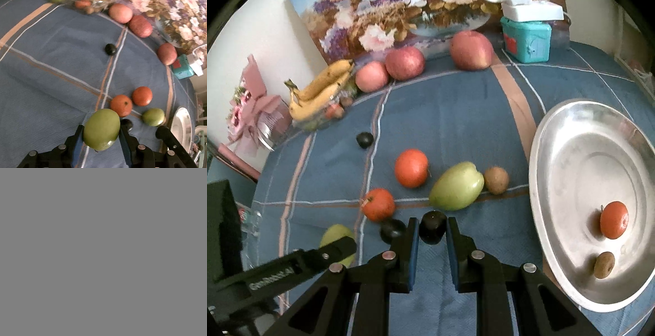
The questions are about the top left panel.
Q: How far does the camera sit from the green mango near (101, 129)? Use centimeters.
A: 8.8 centimeters.
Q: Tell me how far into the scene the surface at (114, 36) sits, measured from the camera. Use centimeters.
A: 23.3 centimeters.
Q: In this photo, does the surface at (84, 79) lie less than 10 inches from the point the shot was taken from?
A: Yes.
